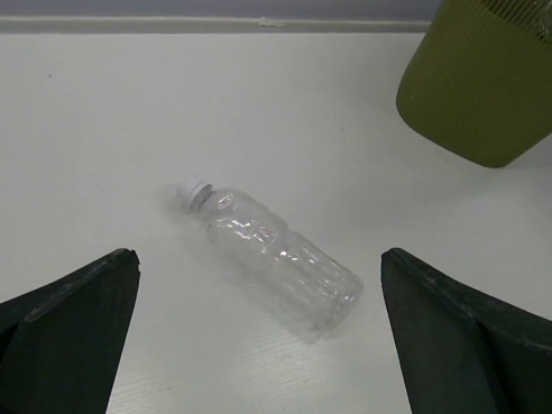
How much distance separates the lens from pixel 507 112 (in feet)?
1.777

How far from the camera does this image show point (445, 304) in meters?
0.096

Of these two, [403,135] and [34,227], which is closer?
[34,227]

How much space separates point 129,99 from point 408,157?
1.230 ft

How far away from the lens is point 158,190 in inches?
19.13

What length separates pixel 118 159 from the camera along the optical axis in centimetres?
49.3

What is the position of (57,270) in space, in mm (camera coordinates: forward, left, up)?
(416, 208, -61)

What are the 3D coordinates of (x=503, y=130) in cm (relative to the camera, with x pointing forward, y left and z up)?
(56.7, -29.6, 9.9)

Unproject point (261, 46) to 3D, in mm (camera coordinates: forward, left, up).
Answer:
(648, 21, 237)

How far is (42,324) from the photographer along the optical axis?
8.8cm

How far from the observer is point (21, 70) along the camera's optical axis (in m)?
0.524

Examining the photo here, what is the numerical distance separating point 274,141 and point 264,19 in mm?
253

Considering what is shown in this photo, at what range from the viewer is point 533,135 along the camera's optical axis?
1.852ft

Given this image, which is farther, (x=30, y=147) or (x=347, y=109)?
(x=347, y=109)

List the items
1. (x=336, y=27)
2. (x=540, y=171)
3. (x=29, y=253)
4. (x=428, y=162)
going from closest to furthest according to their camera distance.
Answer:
(x=29, y=253), (x=428, y=162), (x=540, y=171), (x=336, y=27)

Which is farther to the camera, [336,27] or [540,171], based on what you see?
[336,27]

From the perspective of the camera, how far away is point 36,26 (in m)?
0.574

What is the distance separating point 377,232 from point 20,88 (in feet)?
1.492

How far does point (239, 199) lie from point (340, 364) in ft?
0.633

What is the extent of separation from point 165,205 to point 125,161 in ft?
0.239

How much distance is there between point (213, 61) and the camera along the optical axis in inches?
23.96

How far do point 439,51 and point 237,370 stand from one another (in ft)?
1.458

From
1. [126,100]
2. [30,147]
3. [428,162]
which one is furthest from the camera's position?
[428,162]
